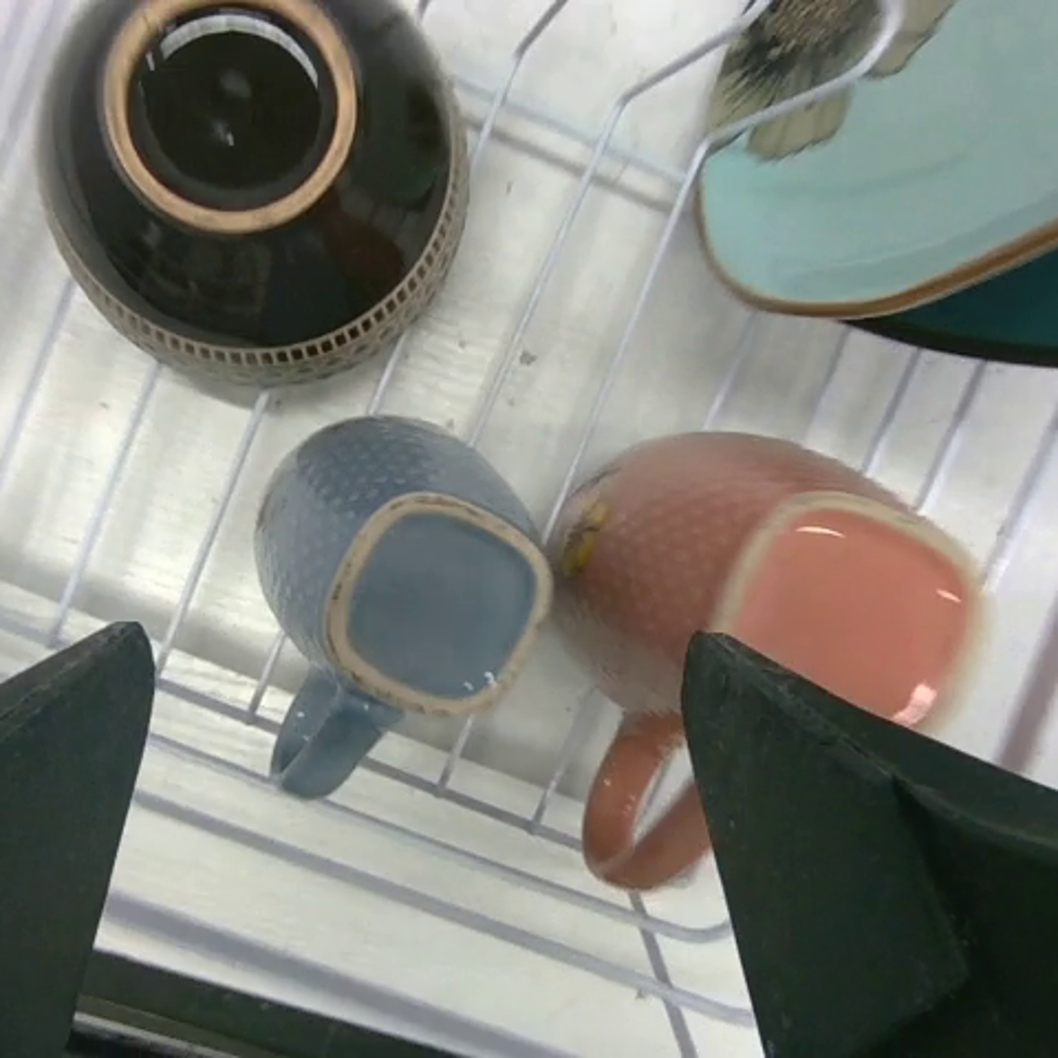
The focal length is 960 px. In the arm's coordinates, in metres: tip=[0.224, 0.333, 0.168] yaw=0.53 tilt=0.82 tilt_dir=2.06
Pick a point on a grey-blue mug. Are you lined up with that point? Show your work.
Grey-blue mug: pixel (404, 571)
Where the gripper would land if it went straight down: (409, 609)
Offset right in the picture ≈ -0.001 m
Offset up in the picture ≈ 0.008 m
Picture right, in the arm's axes = (cos(yaw), sin(yaw)) = (cos(0.53), sin(0.53)) = (0.863, 0.506)
Picture up, in the arm's axes = (-sin(yaw), cos(yaw)) = (-0.506, 0.863)
Move = offset right · picture right + offset up · picture up = -0.001 · (0.863, 0.506) + 0.008 · (-0.506, 0.863) = (-0.005, 0.006) m
Target = tip + move = (0.224, 0.333) + (-0.005, 0.006) = (0.219, 0.339) m
Distance to move = √((-0.005)² + 0.006²) = 0.008 m
Lined up (within 0.02 m)? 0.008 < 0.02, so yes
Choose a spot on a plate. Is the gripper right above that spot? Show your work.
Plate: pixel (1034, 111)
Where the gripper would land if it went straight down: (409, 609)
Offset right in the picture ≈ 0.117 m
Offset up in the picture ≈ 0.095 m
Picture right, in the arm's axes = (cos(yaw), sin(yaw)) = (cos(0.53), sin(0.53)) = (0.863, 0.506)
Picture up, in the arm's axes = (-sin(yaw), cos(yaw)) = (-0.506, 0.863)
Move = offset right · picture right + offset up · picture up = 0.117 · (0.863, 0.506) + 0.095 · (-0.506, 0.863) = (0.053, 0.141) m
Target = tip + move = (0.224, 0.333) + (0.053, 0.141) = (0.277, 0.474) m
Distance to move = √(0.053² + 0.141²) = 0.151 m
Lined up (within 0.02 m)? 0.151 ≥ 0.02, so no
